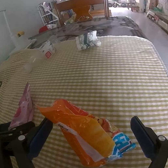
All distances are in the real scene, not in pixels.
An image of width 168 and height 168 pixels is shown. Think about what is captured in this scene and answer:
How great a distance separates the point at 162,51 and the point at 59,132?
196.2 cm

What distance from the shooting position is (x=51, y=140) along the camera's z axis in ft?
0.568

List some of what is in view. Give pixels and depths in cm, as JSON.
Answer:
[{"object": "table", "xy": [107, 77], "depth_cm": 23.7}]

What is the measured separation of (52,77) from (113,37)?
27.7cm

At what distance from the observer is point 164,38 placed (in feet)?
5.146

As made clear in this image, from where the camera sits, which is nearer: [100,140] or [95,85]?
[100,140]

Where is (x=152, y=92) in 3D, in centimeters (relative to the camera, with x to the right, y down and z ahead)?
(14.8, 1.7, 18.1)

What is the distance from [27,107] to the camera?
0.672ft

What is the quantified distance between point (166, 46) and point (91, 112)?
2.168 metres

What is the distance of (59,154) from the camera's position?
0.152 meters

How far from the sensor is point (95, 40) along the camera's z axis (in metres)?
0.326

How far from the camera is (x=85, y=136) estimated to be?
0.088m

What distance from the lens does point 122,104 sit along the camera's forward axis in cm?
18.5

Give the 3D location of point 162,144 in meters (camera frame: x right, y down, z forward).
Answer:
(0.057, 0.045, 0.047)

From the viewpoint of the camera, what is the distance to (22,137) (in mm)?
63

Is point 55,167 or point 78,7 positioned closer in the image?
point 55,167

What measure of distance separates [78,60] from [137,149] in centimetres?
28.2

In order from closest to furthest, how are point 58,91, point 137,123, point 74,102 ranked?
point 137,123 < point 74,102 < point 58,91
